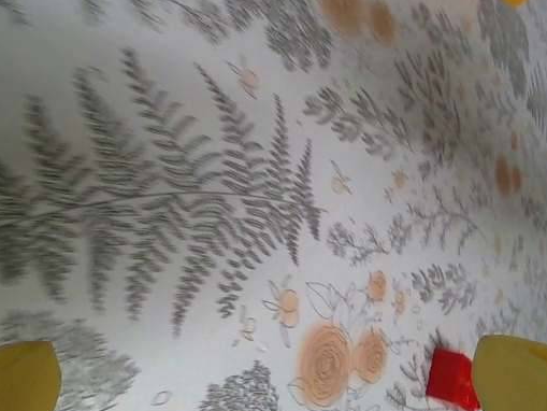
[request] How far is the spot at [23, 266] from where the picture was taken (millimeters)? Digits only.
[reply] 116
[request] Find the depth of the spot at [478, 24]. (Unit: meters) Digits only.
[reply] 0.381
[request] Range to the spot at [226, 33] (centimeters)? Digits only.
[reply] 17.4
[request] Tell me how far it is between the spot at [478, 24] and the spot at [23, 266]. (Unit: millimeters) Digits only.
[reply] 410
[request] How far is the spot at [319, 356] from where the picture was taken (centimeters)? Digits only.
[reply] 20.4
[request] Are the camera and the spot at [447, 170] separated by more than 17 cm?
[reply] Yes.
